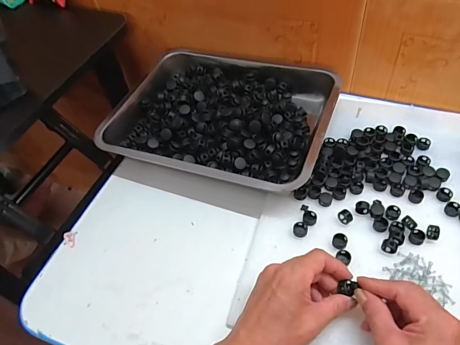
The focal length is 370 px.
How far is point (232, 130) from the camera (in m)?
0.526
